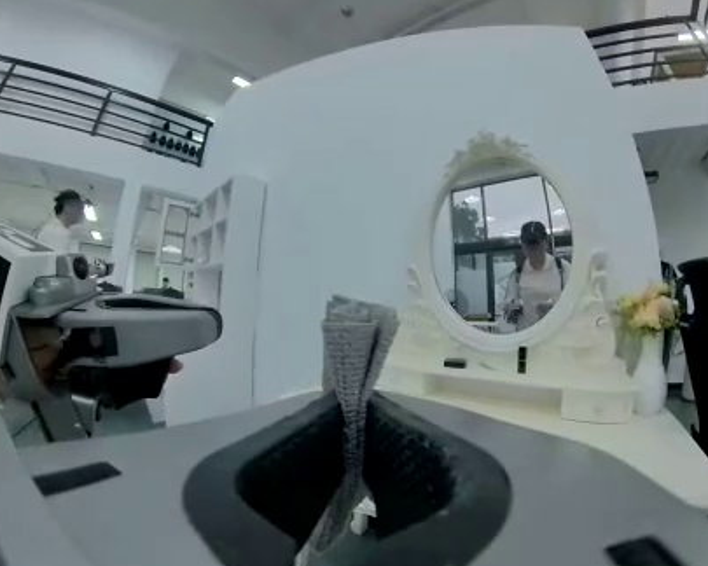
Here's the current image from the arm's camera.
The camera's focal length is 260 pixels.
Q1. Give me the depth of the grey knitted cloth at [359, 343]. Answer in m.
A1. 0.106 m

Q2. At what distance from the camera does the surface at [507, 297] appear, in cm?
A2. 76.9 cm

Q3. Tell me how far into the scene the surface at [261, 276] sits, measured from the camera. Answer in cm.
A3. 167.6 cm

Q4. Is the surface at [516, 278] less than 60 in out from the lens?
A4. Yep

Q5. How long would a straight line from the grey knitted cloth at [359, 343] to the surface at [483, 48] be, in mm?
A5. 1350 mm

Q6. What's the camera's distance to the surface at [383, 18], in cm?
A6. 330.3 cm

